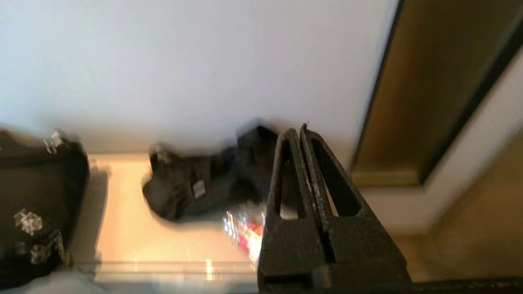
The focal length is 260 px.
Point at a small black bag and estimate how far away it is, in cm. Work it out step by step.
Position in the image: (44, 170)
Edge pixels: (44, 145), (44, 275)
Apparent span = 275 - 145 = 130 px
Real span: about 31.7 cm
Depth = focal length * real span / apparent span = 260 * 31.7 / 130 = 63.4 cm
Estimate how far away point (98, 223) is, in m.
0.727
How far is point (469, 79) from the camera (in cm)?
67.3
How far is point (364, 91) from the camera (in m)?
0.679
